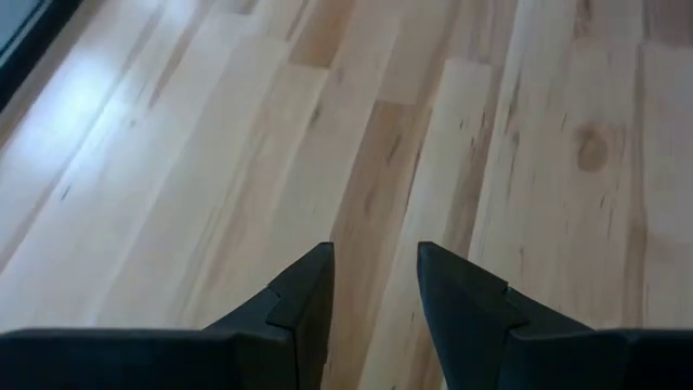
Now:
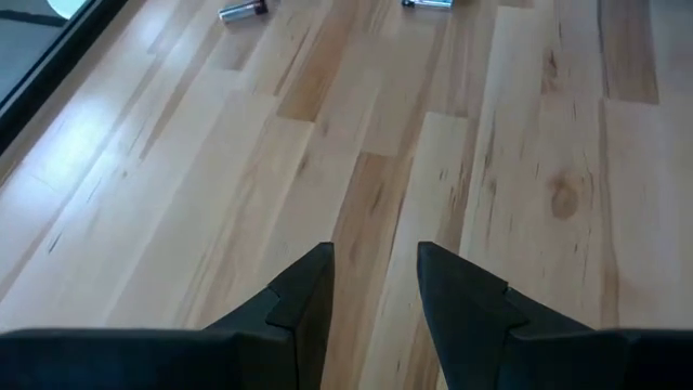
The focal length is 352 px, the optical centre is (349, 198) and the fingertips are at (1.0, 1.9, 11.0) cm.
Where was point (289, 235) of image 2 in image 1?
[303, 187]
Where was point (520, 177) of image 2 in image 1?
[546, 127]
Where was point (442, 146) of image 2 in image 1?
[463, 95]
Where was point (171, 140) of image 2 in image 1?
[179, 89]
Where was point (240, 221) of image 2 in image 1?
[252, 171]
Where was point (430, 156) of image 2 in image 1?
[450, 105]
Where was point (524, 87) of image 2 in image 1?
[555, 31]
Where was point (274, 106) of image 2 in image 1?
[286, 52]
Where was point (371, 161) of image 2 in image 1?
[388, 110]
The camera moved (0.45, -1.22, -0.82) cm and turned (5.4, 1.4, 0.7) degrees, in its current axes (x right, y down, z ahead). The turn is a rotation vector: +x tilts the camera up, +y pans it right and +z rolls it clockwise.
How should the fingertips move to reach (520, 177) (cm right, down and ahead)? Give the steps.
Same point in image 1: (546, 127)
Lens distortion: small
Corrected for the turn = (546, 127) rotated by (-5.4, -1.4, -0.7) degrees = (531, 159)
Parallax in y = 159 - 177 = -18 px
Pixels from centre = 159 - 198 = -39 px
Depth = (focal length * move down - pixels from centre * move ahead) / parallax = (352 * (-1.22) - (-39) * (-0.82)) / (-18) = (-429.44 - 31.98) / (-18) = -461.42 / (-18) = 25.6 cm
Right of the camera = (x - centre x) * depth / focal length = (520 - 349) * 25.6 / 352 = 12.4 cm
Down from the camera = (y - centre y) * depth / focal length = (177 - 198) * 25.6 / 352 = -1.5 cm
From the fingertips = (right, down, depth) - fingertips = (12.4, -1.5, 25.6) - (1.0, 1.9, 11.0) = (11.4, -3.4, 14.6) cm
Between the fingers? no
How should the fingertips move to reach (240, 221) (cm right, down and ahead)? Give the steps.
Same point in image 1: (252, 171)
Lens distortion: small
Corrected for the turn = (252, 171) rotated by (-5.4, -1.4, -0.7) degrees = (243, 205)
Parallax in y = 205 - 221 = -16 px
Pixels from centre = 205 - 198 = 7 px
Depth = (focal length * move down - pixels from centre * move ahead) / parallax = (352 * (-1.22) - 7 * (-0.82)) / (-16) = (-429.44 - (-5.74)) / (-16) = -423.7 / (-16) = 26.5 cm
Right of the camera = (x - centre x) * depth / focal length = (240 - 349) * 26.5 / 352 = -8.2 cm
Down from the camera = (y - centre y) * depth / focal length = (221 - 198) * 26.5 / 352 = 1.7 cm
From the fingertips = (right, down, depth) - fingertips = (-8.2, 1.7, 26.5) - (1.0, 1.9, 11.0) = (-9.2, -0.2, 15.5) cm
Between the fingers? no
